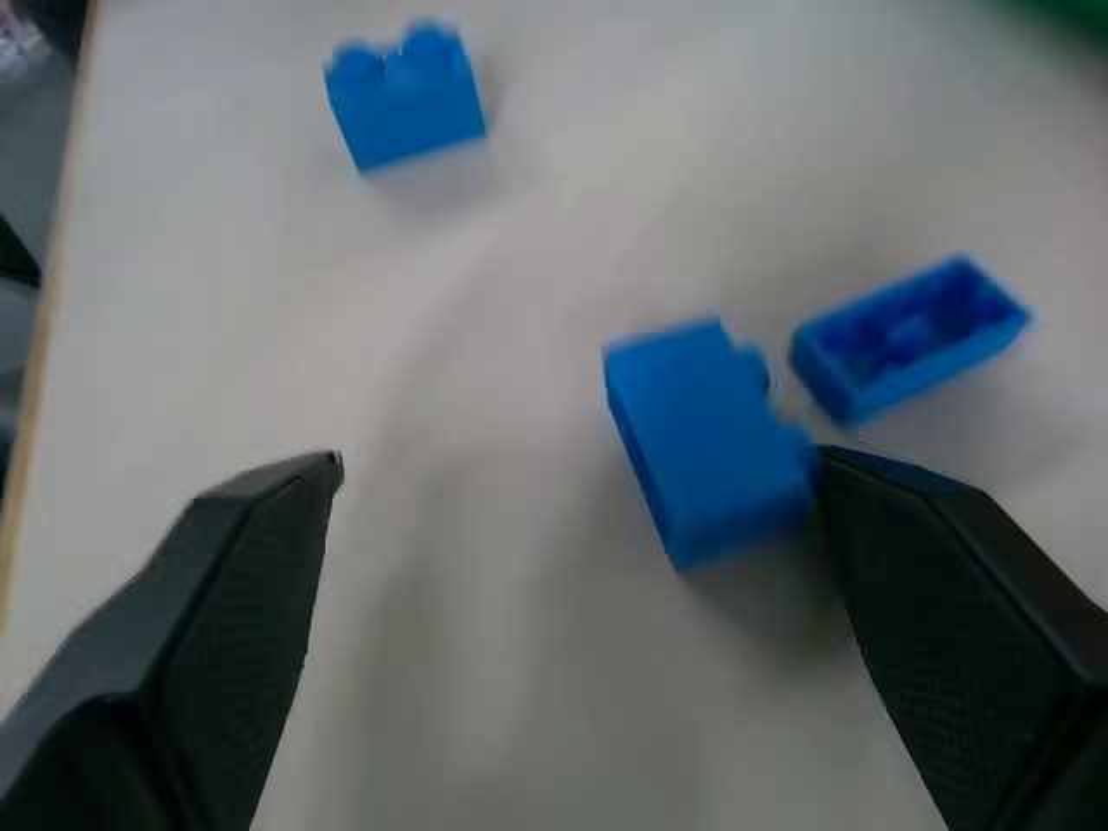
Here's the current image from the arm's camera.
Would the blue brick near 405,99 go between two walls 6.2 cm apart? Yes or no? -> yes
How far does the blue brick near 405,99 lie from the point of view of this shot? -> around 15.5 cm
